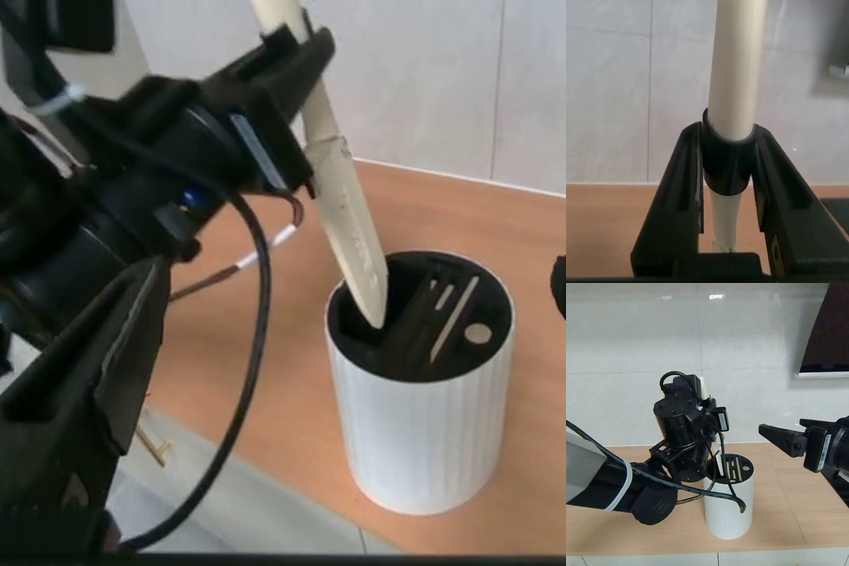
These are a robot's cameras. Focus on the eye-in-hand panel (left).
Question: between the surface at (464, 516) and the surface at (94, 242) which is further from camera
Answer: The surface at (464, 516).

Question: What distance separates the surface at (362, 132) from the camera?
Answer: About 923 mm.

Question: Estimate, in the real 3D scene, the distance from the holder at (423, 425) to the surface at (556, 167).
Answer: About 562 mm.

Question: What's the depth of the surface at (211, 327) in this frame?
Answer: About 745 mm.

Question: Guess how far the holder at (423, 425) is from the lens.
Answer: About 376 mm.

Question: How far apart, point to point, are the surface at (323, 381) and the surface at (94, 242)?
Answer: About 410 mm.

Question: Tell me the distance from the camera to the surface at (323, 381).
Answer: About 623 mm.

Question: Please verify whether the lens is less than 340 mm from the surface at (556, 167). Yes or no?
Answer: No.

